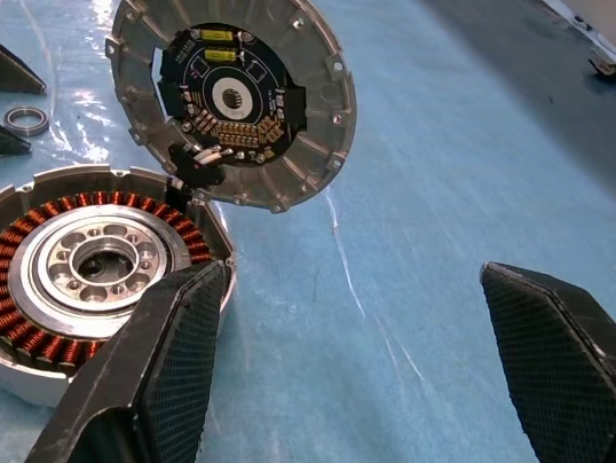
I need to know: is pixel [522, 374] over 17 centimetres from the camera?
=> nope
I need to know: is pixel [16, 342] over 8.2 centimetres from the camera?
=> yep
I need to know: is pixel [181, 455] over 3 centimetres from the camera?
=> yep
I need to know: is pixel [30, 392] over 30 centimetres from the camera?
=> nope
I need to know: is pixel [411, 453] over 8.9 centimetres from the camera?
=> yep
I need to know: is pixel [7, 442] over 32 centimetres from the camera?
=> nope
